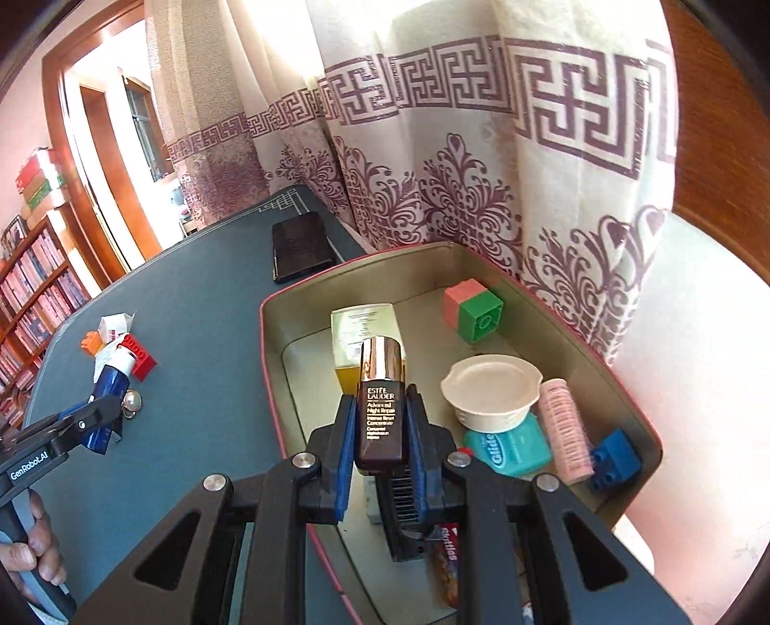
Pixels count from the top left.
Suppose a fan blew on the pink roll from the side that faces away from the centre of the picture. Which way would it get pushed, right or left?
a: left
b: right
a
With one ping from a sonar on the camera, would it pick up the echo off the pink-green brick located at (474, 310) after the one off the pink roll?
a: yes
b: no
a
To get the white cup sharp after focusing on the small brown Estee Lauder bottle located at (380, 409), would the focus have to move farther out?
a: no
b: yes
b
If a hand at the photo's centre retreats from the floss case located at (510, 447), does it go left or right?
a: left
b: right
a
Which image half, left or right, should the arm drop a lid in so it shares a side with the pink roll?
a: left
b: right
b
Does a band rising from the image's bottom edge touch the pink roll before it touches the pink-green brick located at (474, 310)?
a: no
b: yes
b
